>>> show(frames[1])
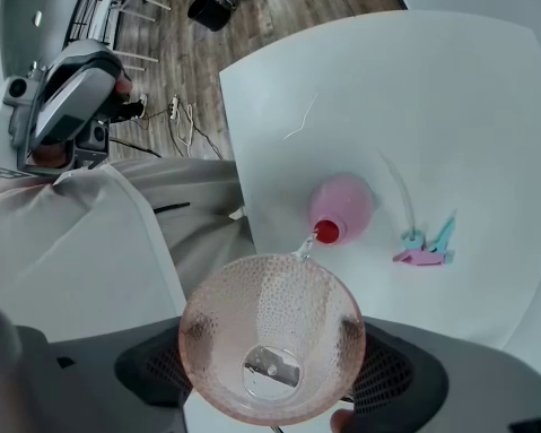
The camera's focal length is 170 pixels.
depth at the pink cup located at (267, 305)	56 millimeters
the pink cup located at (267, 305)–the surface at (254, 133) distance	312 millimeters
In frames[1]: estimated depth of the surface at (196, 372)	46 millimeters
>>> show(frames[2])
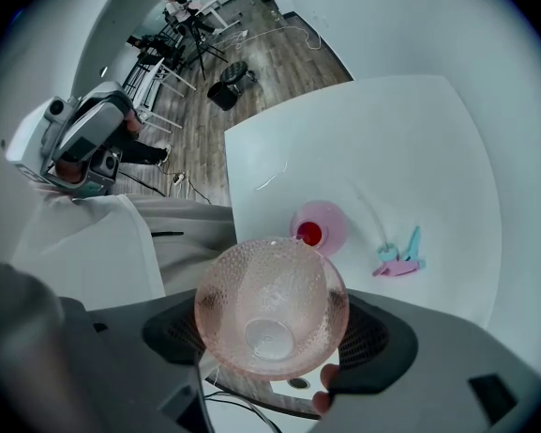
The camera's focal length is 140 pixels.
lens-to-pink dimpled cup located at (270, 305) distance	60 millimeters
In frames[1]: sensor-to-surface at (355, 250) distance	275 millimeters
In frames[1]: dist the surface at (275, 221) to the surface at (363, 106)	246 millimeters
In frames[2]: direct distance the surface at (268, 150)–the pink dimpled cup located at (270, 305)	311 millimeters
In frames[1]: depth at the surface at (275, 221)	332 millimeters
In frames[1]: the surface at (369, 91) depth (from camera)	204 millimeters
